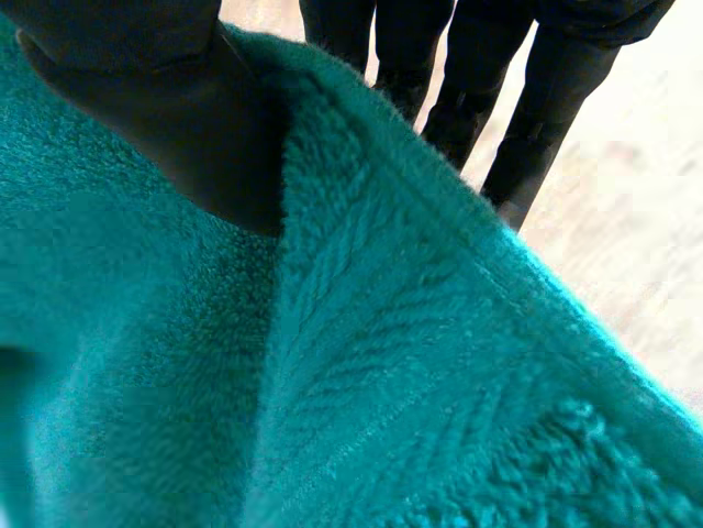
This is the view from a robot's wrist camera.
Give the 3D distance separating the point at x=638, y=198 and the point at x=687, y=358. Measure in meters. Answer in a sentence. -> The actual distance between the point at x=638, y=198 and the point at x=687, y=358 is close to 0.218 meters.
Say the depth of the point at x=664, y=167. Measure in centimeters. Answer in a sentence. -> The camera sees the point at x=664, y=167 at a depth of 56.4 centimeters.
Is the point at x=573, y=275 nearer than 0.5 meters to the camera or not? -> no
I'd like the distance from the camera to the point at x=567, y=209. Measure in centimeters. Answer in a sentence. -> Seen from the camera, the point at x=567, y=209 lies at a depth of 60.6 centimeters.
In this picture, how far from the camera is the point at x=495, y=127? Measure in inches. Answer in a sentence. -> The z-distance from the camera to the point at x=495, y=127 is 25.0 inches.
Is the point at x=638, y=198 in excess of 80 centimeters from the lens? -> no
